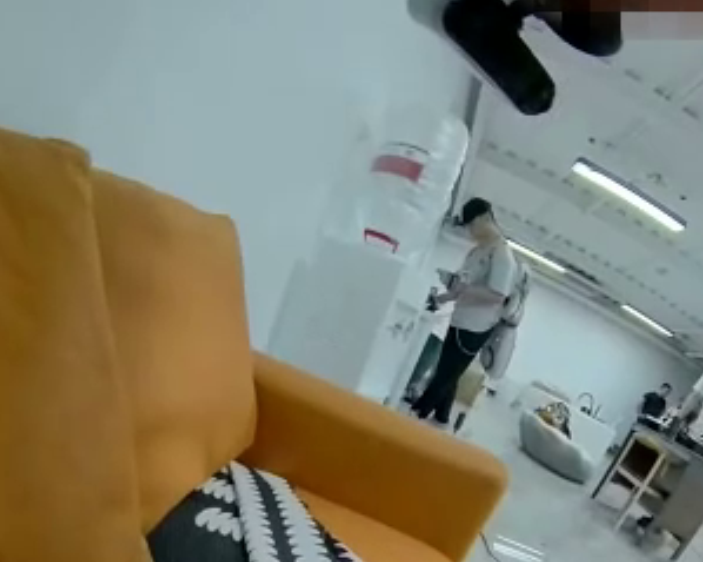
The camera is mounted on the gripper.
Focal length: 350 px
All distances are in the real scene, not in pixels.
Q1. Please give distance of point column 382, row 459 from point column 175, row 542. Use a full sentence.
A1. Point column 175, row 542 lies at a distance from point column 382, row 459 of about 30.8 centimeters.

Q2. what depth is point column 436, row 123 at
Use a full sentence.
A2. From the viewpoint of this photo, point column 436, row 123 is 104.2 centimeters away.

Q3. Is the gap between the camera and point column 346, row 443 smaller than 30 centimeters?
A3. No

